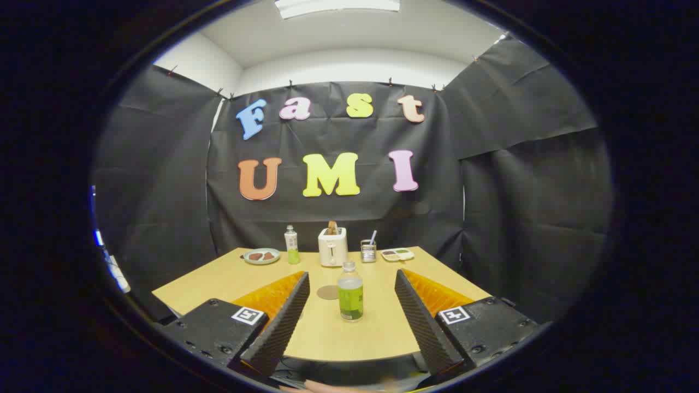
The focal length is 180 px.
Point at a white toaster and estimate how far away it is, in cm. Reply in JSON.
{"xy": [332, 246], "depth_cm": 72.6}
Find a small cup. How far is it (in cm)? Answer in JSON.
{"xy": [368, 251], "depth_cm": 79.7}
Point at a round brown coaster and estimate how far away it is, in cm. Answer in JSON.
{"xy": [328, 292], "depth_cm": 51.2}
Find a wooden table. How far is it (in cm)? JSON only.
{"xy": [229, 283], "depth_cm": 46.3}
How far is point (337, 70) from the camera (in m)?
1.052
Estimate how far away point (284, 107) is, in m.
1.038
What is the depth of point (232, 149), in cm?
101.0
